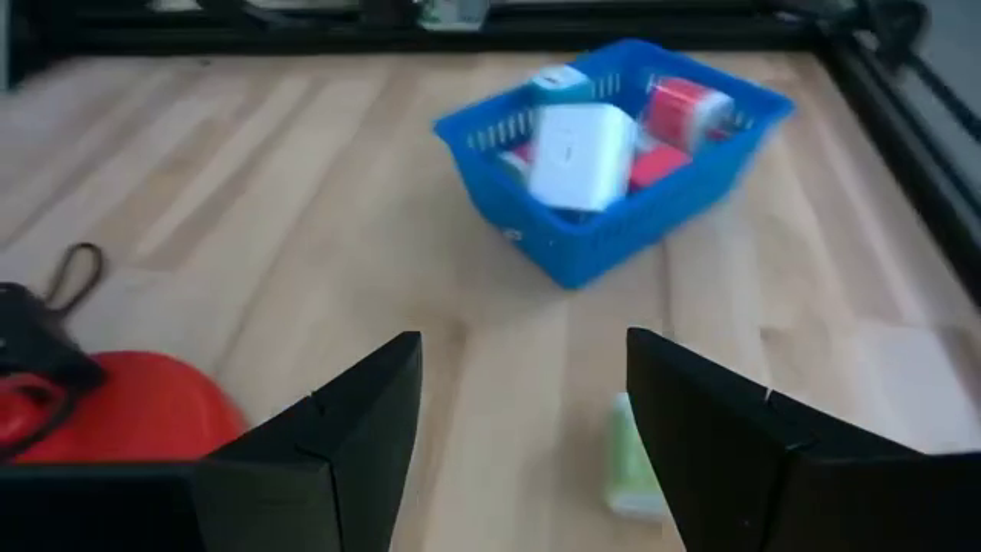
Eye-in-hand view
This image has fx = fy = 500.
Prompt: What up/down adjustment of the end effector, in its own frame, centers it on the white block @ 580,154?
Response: Up by 2.9 cm

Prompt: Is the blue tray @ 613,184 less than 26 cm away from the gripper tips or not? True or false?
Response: True

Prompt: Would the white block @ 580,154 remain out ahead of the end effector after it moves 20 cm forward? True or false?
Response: False

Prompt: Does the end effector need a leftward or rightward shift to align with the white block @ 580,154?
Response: right

